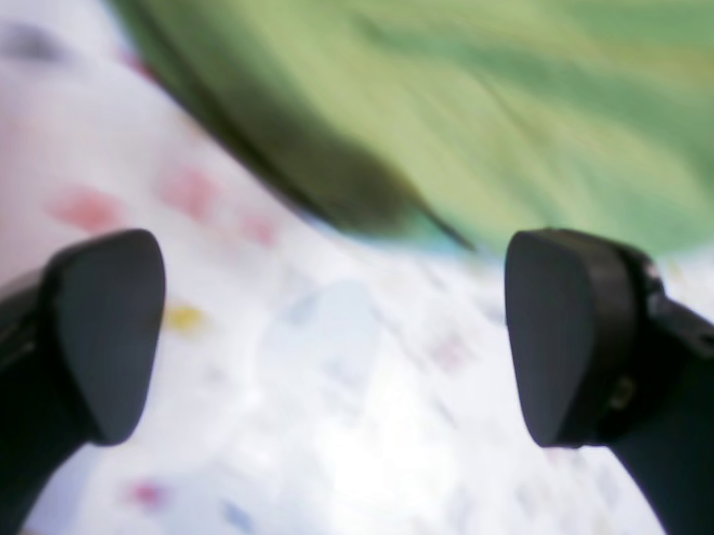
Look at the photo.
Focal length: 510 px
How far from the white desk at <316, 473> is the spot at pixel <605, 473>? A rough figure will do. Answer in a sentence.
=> The Euclidean distance from the spot at pixel <605, 473> to the white desk at <316, 473> measures 13cm.
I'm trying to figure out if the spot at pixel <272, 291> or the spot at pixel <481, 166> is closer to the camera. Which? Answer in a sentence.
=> The nearer to the camera, of the spot at pixel <272, 291> and the spot at pixel <481, 166>, is the spot at pixel <272, 291>.
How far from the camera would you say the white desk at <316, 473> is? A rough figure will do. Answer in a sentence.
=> The estimated depth of the white desk at <316, 473> from the camera is 14cm.
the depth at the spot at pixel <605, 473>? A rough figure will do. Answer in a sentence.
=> In camera coordinates, the spot at pixel <605, 473> has a depth of 20cm.
